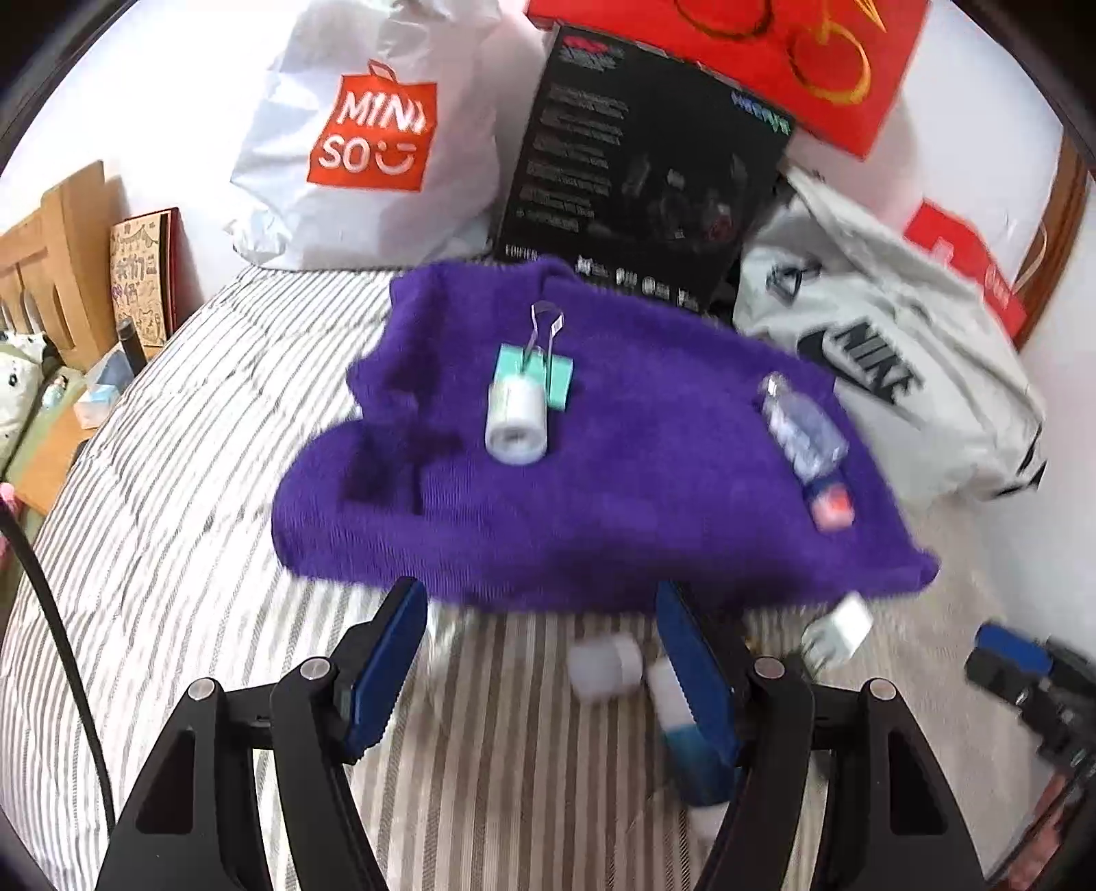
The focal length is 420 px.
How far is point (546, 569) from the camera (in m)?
0.141
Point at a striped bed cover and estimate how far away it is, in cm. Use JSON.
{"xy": [504, 784], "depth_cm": 11.8}
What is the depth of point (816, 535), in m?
0.225
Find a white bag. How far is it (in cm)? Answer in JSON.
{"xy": [367, 159], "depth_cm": 20.0}
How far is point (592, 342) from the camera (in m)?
0.281
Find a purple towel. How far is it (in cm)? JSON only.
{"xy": [664, 474], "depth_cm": 22.3}
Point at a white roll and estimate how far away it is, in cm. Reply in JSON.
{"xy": [515, 437], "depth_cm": 19.2}
